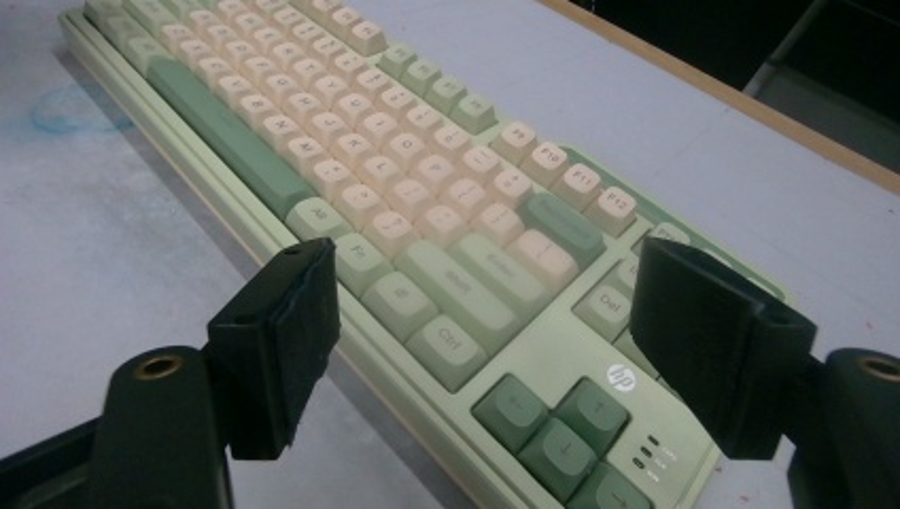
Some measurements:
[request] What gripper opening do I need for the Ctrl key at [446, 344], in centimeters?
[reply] 2.3 cm.
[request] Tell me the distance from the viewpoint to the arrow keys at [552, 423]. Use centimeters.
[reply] 14.1 cm.
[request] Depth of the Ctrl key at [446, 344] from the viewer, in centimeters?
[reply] 15.1 cm.
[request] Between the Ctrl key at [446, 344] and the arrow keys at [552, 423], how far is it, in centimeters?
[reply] 4.1 cm.
